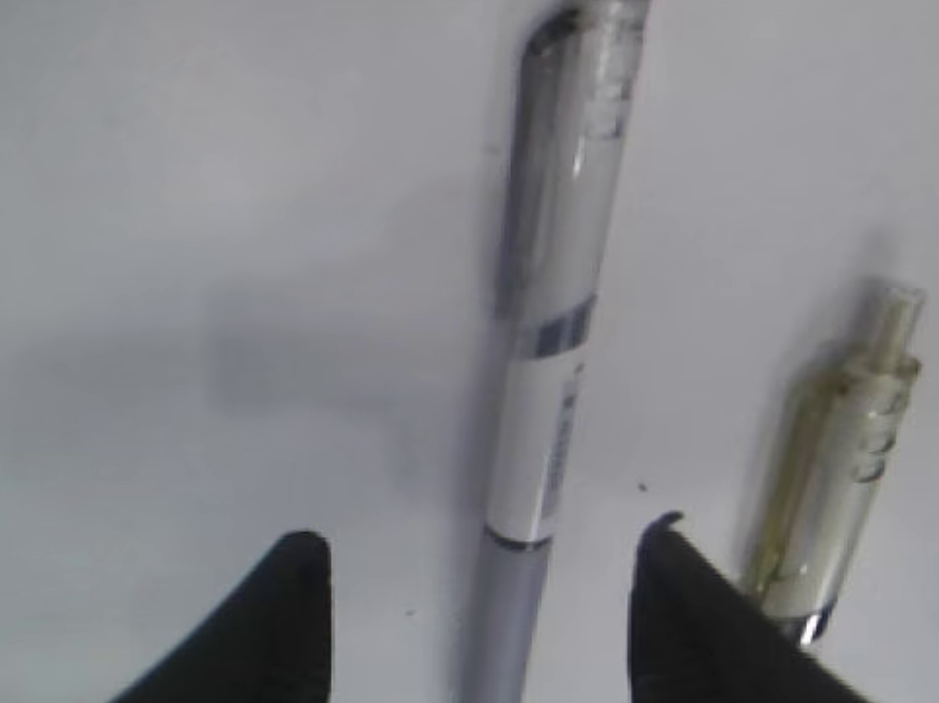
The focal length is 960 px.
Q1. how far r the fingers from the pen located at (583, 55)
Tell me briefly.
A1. Approximately 71 mm.

